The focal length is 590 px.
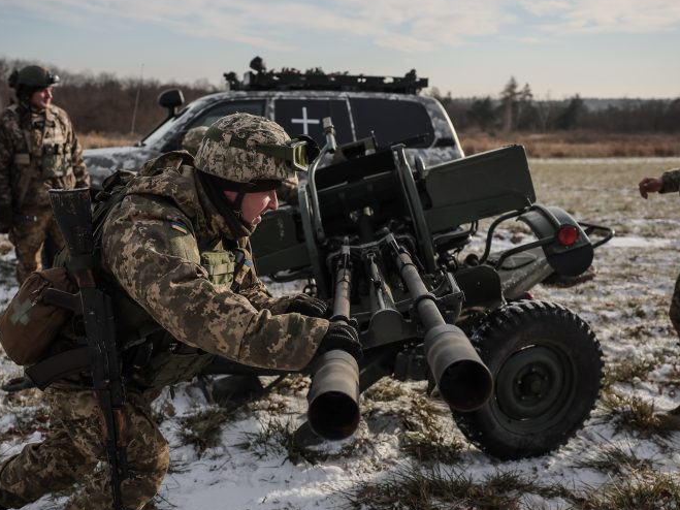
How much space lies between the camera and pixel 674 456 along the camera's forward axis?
3532 millimetres

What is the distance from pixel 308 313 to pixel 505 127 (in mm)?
79761

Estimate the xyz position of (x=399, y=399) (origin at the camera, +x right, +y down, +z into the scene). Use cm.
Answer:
(41, 101, 417)

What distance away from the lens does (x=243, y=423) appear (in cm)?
374

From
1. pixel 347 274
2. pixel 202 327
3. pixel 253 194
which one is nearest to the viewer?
pixel 202 327

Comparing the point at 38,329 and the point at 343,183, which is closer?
the point at 38,329

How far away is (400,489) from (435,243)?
1.89m

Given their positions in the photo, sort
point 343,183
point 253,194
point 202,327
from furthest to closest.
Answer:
point 343,183 → point 253,194 → point 202,327

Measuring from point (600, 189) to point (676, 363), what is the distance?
13311 mm

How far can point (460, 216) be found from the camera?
3.98 metres

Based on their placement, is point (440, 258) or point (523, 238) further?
point (523, 238)

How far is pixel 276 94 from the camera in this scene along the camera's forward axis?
6.29 m

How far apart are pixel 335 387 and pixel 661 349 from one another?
4538 millimetres

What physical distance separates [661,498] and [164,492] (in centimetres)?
254

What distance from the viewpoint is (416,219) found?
3.69m

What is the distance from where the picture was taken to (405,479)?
312 centimetres

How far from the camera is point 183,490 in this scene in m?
3.05

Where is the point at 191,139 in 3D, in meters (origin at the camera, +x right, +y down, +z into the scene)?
(-1.06, -0.82, 4.18)

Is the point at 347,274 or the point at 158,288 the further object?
the point at 347,274

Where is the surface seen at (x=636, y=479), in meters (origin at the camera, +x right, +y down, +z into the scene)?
(1.57, 1.20, 3.26)

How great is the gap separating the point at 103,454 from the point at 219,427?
4.68 feet

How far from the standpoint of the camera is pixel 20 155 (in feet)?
17.3

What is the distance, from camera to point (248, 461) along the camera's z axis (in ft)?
10.9
